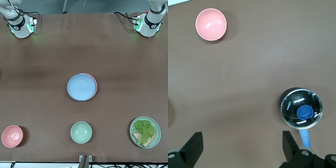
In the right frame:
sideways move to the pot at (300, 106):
Right 0.209 meters.
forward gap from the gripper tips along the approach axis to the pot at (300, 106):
0.366 meters.
